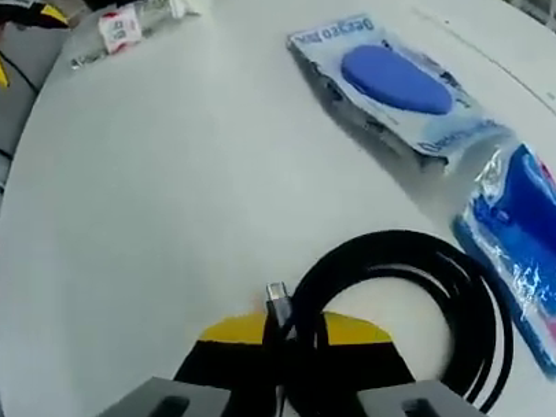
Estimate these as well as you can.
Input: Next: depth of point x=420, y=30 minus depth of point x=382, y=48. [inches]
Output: 2.4 in
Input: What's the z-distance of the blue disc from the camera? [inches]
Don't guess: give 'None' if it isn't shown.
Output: 7.7 in
